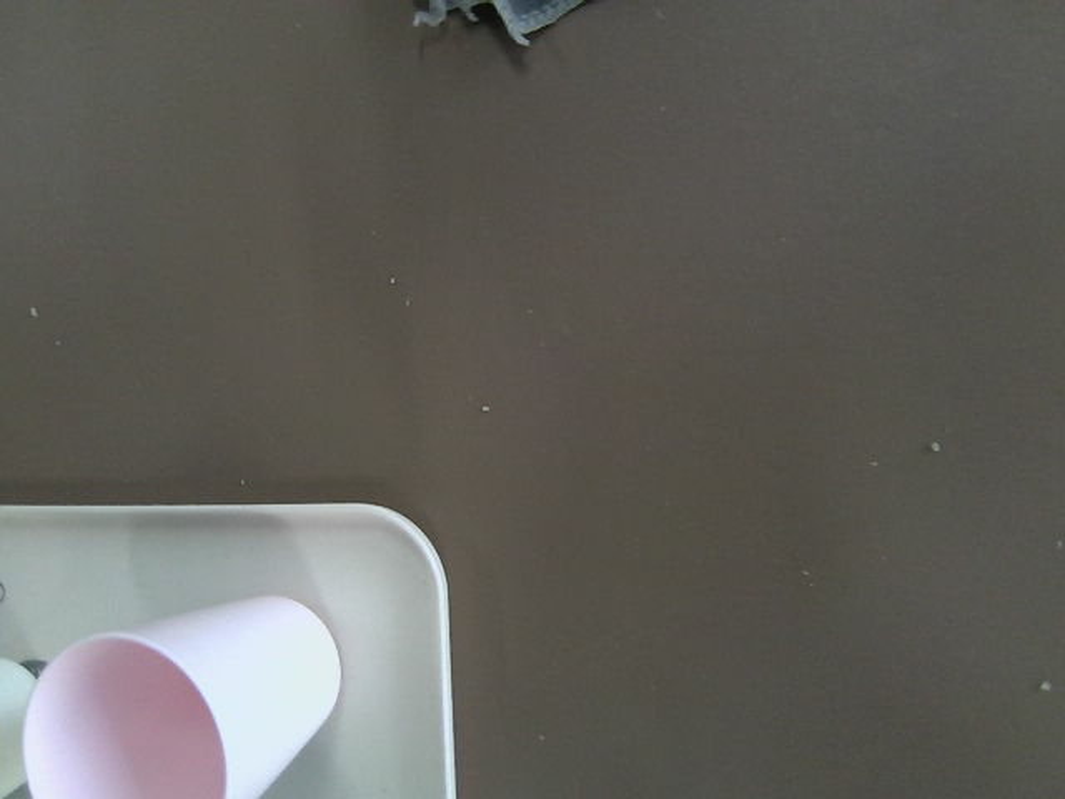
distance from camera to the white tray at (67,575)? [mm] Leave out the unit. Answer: 335
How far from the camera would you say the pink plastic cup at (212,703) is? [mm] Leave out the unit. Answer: 218
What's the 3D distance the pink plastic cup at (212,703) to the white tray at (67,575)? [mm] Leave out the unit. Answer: 163
